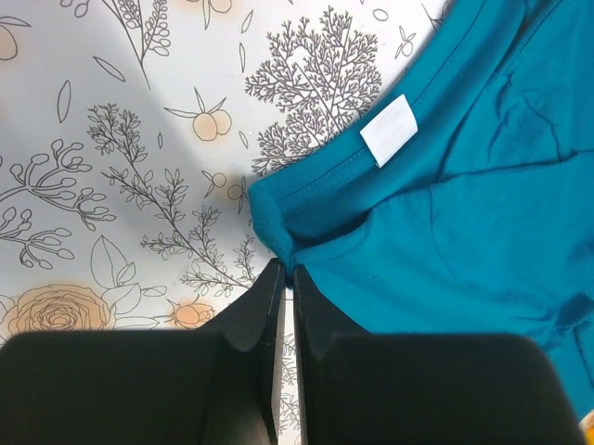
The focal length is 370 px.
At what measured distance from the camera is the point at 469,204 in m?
0.203

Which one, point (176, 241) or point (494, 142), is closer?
point (176, 241)

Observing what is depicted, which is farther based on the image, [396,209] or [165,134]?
[396,209]

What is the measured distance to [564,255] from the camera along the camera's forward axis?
265 mm

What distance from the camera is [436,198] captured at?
191mm

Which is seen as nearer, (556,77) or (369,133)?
(369,133)

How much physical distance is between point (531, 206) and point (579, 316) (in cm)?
15.5

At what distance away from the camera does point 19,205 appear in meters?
0.128

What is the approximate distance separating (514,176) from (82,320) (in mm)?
236

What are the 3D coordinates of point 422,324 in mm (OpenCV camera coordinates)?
(87, 64, 236)

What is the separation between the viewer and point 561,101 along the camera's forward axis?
0.193 m

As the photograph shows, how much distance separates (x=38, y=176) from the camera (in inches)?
4.97

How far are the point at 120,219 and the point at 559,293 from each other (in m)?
0.321

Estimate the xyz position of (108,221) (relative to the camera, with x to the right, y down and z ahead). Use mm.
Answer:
(-71, -2, 142)

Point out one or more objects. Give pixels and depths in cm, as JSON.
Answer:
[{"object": "white label", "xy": [390, 130], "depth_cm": 16.4}]

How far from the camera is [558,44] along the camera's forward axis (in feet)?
0.576

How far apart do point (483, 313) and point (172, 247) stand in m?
0.219

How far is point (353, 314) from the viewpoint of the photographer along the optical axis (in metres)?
0.208
